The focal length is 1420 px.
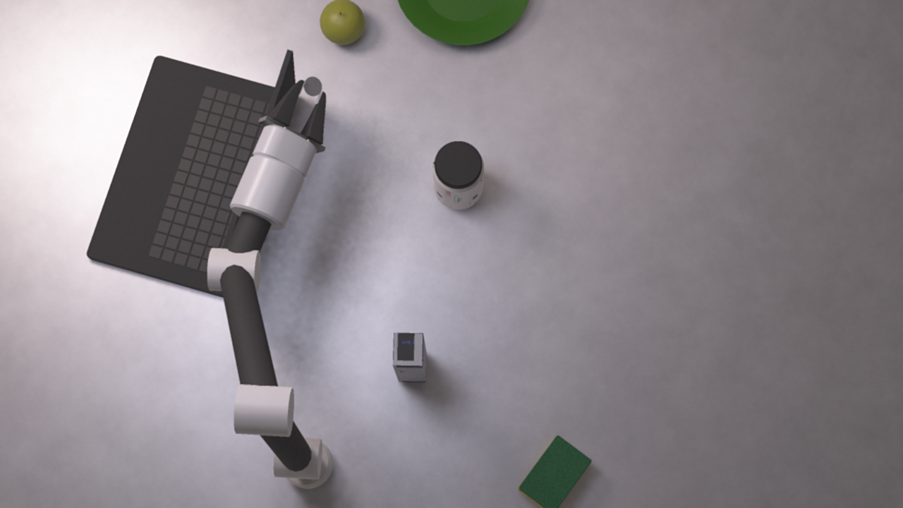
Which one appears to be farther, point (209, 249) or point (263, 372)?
point (209, 249)

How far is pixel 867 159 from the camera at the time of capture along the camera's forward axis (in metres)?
2.060

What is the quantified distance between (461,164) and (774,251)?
18.75 inches

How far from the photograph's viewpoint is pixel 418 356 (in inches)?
71.76

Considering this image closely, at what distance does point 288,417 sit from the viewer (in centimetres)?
150.3

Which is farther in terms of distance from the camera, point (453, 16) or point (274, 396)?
point (453, 16)

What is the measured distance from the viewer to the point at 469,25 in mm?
2098

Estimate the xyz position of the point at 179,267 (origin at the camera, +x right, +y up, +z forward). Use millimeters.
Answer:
(-387, -19, 2022)

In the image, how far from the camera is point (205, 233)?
2030mm

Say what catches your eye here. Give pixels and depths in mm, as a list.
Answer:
- laptop (183, 170): 2050 mm
- sponge (554, 474): 1934 mm

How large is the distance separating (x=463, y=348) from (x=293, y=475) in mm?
319

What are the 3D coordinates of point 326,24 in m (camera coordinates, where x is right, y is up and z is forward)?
(-0.180, 0.331, 2.051)

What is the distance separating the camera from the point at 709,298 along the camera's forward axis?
2.020m

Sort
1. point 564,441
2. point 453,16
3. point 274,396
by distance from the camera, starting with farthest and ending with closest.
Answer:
1. point 453,16
2. point 564,441
3. point 274,396

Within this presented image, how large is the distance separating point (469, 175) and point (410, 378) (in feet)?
0.952

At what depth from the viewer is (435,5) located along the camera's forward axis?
210.8cm

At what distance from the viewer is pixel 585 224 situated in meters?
2.043

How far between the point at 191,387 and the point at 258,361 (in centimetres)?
47.4
